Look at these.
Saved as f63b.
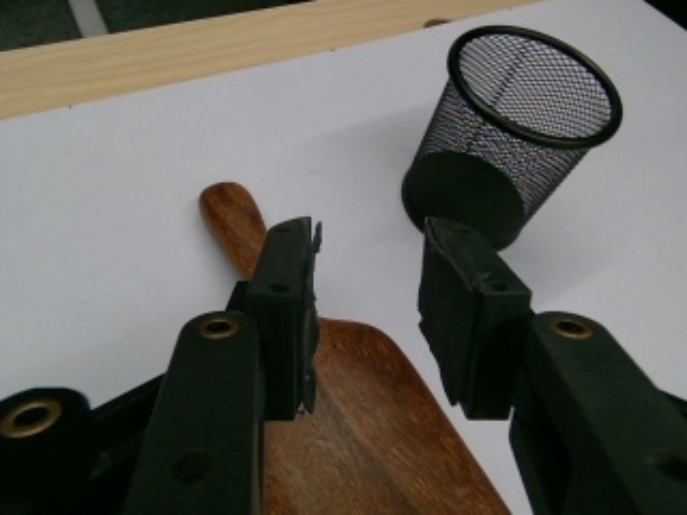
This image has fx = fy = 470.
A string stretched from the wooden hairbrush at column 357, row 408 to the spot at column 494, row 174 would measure fourteen centimetres.
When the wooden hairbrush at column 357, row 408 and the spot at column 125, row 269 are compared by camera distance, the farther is the spot at column 125, row 269.
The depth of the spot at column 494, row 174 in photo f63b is twenty-four centimetres.
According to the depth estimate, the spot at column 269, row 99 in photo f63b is thirty-three centimetres from the camera.
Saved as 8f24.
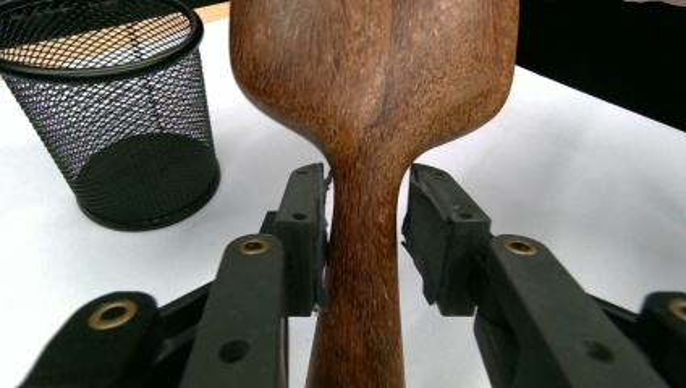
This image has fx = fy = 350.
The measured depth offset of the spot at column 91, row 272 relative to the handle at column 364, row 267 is nine centimetres.
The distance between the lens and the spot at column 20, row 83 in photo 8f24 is thirteen centimetres.
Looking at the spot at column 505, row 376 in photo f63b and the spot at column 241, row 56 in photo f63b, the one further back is the spot at column 241, row 56 in photo f63b.
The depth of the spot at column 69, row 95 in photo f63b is thirty-three centimetres.
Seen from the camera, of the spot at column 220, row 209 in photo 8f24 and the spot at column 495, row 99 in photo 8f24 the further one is the spot at column 220, row 209 in photo 8f24.
